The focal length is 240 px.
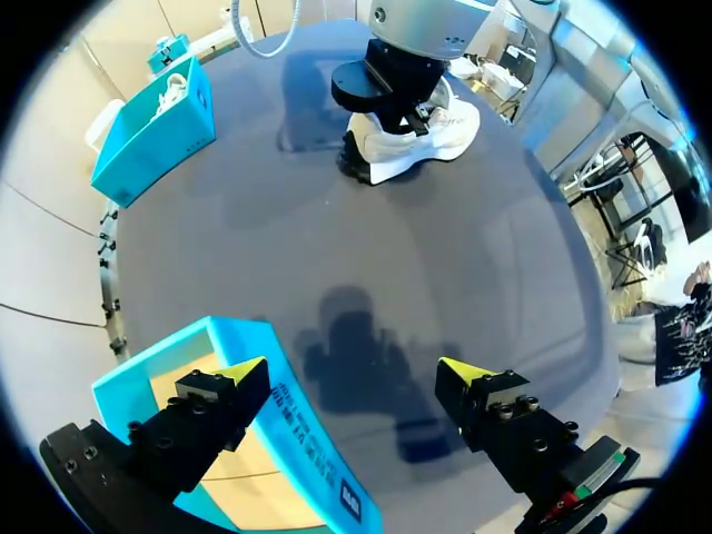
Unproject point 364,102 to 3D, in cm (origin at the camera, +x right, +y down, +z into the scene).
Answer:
(1.1, -17.2, 19.4)

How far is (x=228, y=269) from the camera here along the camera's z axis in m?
0.321

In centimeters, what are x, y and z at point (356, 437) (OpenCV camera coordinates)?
(0.4, 22.8, 26.7)

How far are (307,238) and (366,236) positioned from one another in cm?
8.4

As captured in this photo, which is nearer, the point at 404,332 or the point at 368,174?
the point at 404,332

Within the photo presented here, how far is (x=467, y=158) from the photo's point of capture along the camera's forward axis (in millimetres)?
368

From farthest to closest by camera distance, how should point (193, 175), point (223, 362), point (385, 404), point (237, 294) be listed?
point (193, 175)
point (237, 294)
point (385, 404)
point (223, 362)

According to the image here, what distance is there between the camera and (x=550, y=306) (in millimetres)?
305

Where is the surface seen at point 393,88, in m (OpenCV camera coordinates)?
(0.042, -0.195, 0.190)

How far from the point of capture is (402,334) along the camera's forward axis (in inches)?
11.83

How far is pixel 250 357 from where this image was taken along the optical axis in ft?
0.668

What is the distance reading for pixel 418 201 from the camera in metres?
0.344

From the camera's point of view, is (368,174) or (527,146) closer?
(368,174)

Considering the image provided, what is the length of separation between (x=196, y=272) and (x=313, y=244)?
20.2 cm

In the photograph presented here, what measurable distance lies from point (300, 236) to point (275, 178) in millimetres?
121

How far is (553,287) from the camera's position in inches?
12.30

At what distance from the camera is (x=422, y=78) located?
0.577 feet

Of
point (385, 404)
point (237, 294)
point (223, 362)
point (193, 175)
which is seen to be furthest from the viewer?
point (193, 175)

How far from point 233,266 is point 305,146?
0.793 feet

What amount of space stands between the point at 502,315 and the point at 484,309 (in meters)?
0.036

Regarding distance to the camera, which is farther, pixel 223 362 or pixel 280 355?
pixel 280 355

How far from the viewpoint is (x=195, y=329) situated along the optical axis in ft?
0.541

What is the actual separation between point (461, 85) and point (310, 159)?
484 millimetres
